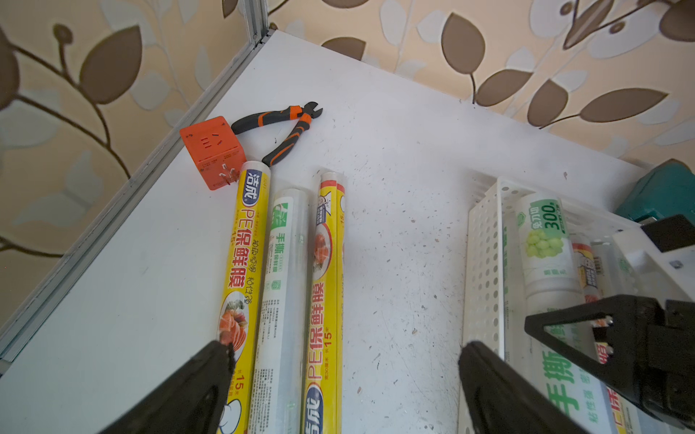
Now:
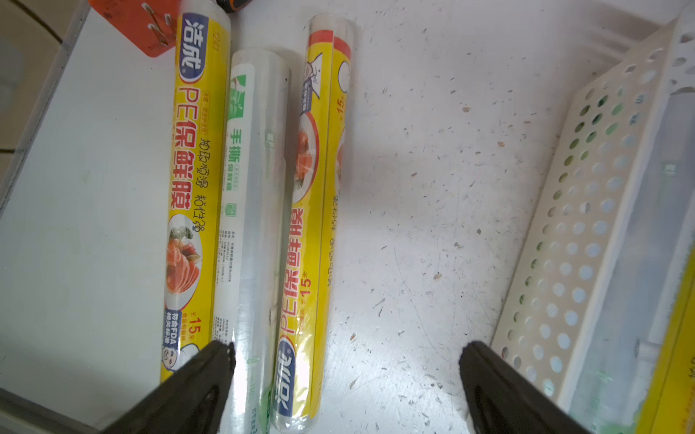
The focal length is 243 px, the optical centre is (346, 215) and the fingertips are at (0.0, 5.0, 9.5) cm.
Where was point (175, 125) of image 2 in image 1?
[236, 232]
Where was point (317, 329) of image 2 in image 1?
[337, 374]
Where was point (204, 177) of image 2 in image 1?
[254, 264]
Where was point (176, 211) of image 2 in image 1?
[233, 289]
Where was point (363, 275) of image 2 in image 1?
[362, 335]
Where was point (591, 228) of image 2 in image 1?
[492, 283]
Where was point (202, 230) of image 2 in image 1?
[250, 303]
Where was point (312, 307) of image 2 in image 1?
[333, 357]
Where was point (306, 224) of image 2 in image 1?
[325, 293]
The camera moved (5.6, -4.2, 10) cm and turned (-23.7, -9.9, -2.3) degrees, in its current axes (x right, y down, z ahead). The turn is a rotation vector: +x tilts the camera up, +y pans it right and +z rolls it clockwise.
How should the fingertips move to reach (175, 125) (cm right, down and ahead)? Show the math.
Match in image 1: (236, 232)
Lens distortion: small
Corrected for the turn = (236, 232) rotated by (23.7, 9.9, 2.3) degrees = (280, 126)
Shift in x = 280 - 175 = 105 px
Pixels from centre = 280 - 346 = -66 px
Depth = (focal length · move right - pixels from centre · move ahead) / shift = (243 · 5.6 - (-66) · 10) / 105 = (1360.8 - (-660)) / 105 = 2020.8 / 105 = 19.2 cm
Right of the camera ≈ -13.6 cm
Down from the camera ≈ -6.7 cm
From the fingertips = (right, down, depth) - fingertips = (-13.6, -6.7, 19.2) - (0.0, 5.0, 9.5) = (-13.6, -11.7, 9.7) cm
Is that point where the fingertips would close? no
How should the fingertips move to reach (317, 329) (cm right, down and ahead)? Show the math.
Match in image 1: (337, 374)
Lens distortion: small
Corrected for the turn = (337, 374) rotated by (23.7, 9.9, 2.3) degrees = (374, 256)
Shift in y = 256 - 329 = -73 px
Pixels from centre = 256 - 215 = 41 px
Depth = (focal length · move down - pixels from centre · move ahead) / shift = (243 · (-4.2) - 41 · 10) / (-73) = (-1020.6 - 410) / (-73) = -1430.6 / (-73) = 19.6 cm
Right of the camera ≈ -2.3 cm
Down from the camera ≈ 8.6 cm
From the fingertips = (right, down, depth) - fingertips = (-2.3, 8.6, 19.6) - (0.0, 5.0, 9.5) = (-2.3, 3.6, 10.1) cm
Is that point where the fingertips would close? no
